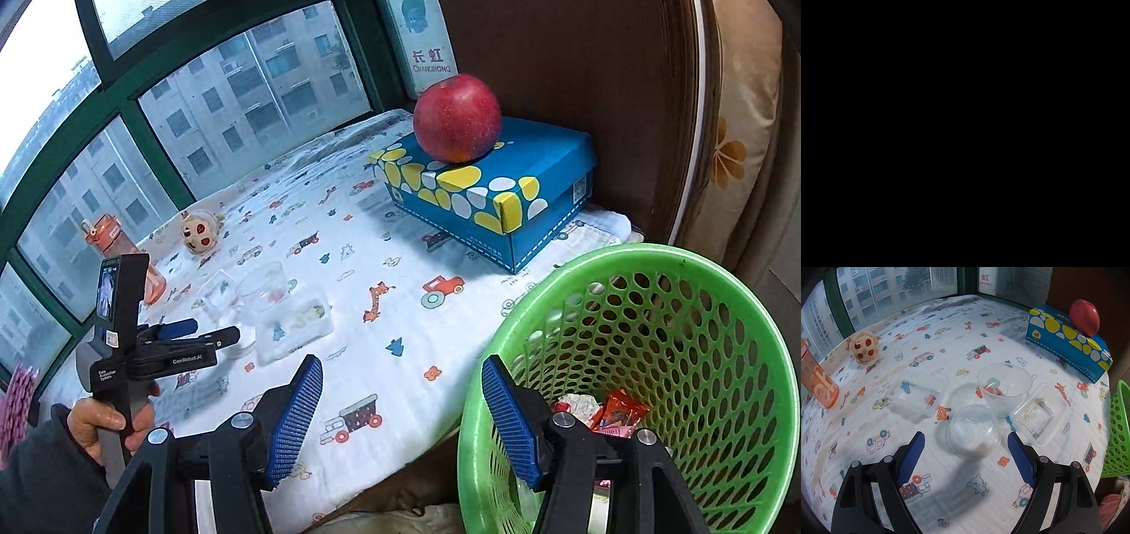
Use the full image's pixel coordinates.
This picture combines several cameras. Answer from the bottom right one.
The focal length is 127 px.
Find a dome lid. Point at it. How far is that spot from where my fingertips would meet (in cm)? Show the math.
Where the fingertips would meet: at (966, 432), depth ≈ 13.1 cm
Dome lid: at (973, 431), depth ≈ 15.8 cm
Forward = object depth - fingertip depth = 15.8 - 13.1 = 2.7 cm
Right of the fingertips ≈ 1.0 cm
Down from the fingertips ≈ 0.6 cm
Total distance = √(forward² + right² + down²) = √(2.7² + 1.0² + 0.6²) = 2.9 cm
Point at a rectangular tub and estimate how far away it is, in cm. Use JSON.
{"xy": [918, 394], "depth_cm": 19.1}
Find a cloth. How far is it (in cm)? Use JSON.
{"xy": [945, 503], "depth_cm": 10.9}
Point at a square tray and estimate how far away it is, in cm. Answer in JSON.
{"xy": [1039, 415], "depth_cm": 16.4}
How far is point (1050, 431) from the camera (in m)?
0.149
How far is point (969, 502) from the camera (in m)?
0.110
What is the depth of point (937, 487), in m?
0.121
